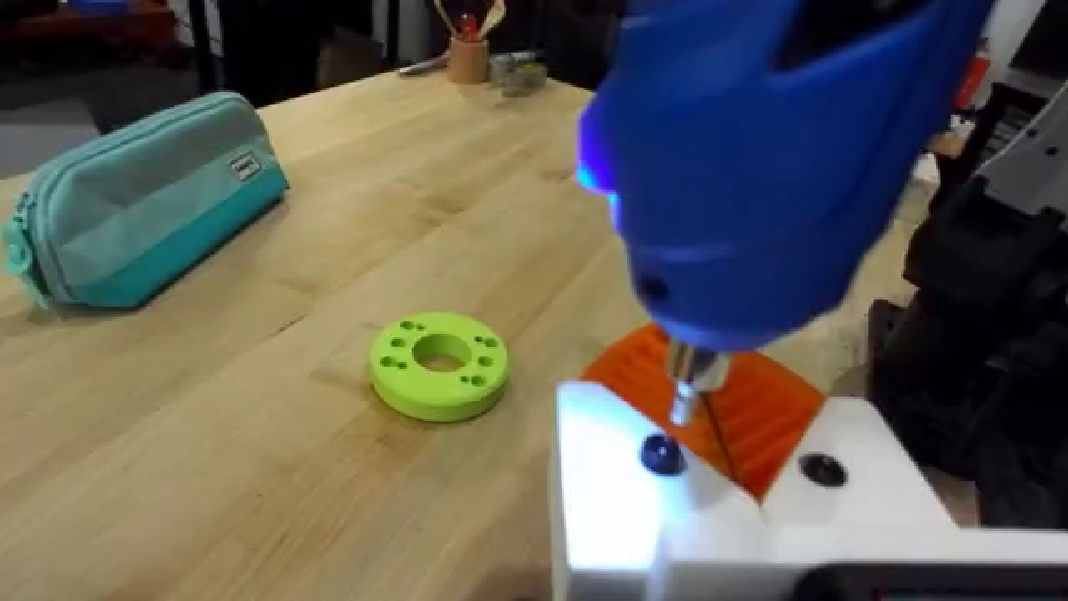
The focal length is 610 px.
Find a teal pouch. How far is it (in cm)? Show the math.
Position in the image: (142, 199)
Endpoints: (105, 136), (176, 279)
Size in the image = √((176 − 105)² + (279 − 136)²) = 160 px
Real size ≈ 10.3 cm
Depth = focal length × real size / size in the image = 610 × 10.3 / 160 = 39.3 cm
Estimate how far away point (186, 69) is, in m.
2.593
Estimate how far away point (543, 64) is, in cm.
89.3
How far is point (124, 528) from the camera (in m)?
0.280
